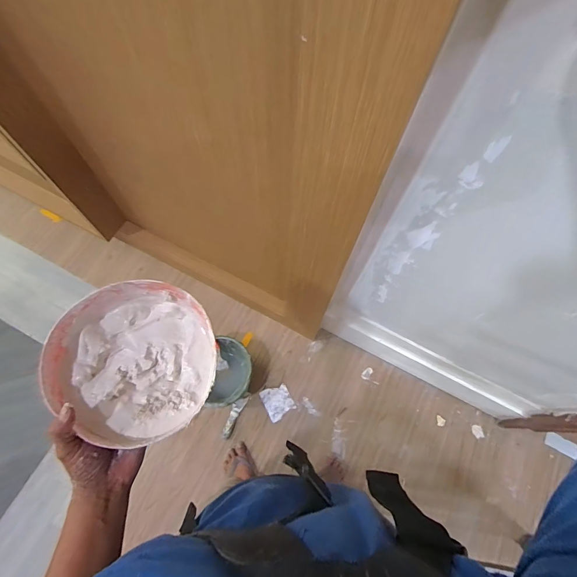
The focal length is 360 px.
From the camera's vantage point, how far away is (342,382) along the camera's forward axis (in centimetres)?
144.3

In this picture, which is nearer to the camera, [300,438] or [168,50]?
[168,50]

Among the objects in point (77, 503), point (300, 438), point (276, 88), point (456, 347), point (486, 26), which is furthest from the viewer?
point (300, 438)

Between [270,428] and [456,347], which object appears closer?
[456,347]

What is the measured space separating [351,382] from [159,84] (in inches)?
46.79

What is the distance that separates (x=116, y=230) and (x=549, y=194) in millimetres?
1506

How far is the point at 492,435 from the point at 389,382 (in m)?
0.418

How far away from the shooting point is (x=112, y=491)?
0.444 meters

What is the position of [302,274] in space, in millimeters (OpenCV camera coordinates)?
(38, -38, 970)

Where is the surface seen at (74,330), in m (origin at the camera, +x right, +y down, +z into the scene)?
(-0.289, 0.056, 0.486)

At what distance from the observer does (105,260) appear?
1.625 metres

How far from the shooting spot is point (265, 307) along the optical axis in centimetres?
141.3

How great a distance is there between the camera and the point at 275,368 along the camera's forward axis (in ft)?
4.795

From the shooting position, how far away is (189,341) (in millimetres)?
520

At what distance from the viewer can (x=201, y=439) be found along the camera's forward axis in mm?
1371

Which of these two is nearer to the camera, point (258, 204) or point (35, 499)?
point (258, 204)

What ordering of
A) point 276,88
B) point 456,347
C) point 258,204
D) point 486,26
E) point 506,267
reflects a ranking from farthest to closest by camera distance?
point 456,347
point 506,267
point 258,204
point 276,88
point 486,26

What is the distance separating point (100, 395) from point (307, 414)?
1.046m

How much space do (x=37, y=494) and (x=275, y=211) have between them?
137.7cm

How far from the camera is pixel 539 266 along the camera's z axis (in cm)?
98.2

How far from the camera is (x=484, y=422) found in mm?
1394

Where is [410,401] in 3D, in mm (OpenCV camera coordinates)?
(481, 444, 1417)

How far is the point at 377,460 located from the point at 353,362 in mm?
371
